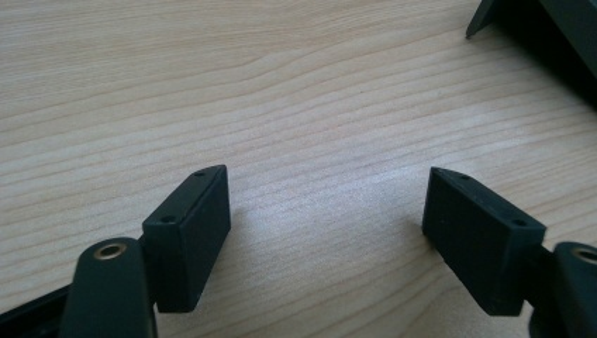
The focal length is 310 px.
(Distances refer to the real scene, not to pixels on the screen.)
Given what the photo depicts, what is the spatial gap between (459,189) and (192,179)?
7.0 centimetres

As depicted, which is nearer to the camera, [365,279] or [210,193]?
[210,193]

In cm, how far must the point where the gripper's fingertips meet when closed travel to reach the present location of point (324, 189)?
0.4

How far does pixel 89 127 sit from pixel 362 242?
0.401ft

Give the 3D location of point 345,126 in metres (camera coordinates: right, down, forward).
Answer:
(0.020, -0.019, 0.132)

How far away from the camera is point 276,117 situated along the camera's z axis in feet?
0.439

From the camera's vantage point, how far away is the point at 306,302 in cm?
9.8

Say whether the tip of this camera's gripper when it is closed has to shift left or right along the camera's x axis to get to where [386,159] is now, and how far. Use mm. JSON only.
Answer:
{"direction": "right", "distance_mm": 26}

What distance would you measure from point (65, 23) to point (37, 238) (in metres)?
0.121

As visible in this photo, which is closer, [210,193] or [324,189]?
[210,193]

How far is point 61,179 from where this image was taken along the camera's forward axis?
0.118 metres

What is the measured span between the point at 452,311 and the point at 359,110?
8.5 cm

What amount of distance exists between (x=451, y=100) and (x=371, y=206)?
67 millimetres

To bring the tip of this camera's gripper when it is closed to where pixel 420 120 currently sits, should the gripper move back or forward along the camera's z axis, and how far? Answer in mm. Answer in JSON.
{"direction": "forward", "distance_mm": 21}

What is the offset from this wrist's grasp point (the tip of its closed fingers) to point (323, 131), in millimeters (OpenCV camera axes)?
(1, -23, 17)

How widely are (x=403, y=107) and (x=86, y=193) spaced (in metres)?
0.135

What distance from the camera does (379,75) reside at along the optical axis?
0.146 m

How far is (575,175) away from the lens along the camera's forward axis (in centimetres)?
12.2

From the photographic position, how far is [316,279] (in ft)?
0.334

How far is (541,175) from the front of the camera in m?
0.122

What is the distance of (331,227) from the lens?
110mm

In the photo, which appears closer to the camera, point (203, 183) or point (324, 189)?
point (203, 183)

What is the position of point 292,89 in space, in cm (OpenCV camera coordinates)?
(-0.3, -3.7, 14.1)

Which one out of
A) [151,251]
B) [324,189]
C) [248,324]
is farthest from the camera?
[324,189]

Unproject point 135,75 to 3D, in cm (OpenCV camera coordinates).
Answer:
(-7.7, -4.5, 14.4)

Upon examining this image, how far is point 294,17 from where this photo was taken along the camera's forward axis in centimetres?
16.6

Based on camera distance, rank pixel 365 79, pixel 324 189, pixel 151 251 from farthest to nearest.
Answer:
pixel 365 79 → pixel 324 189 → pixel 151 251
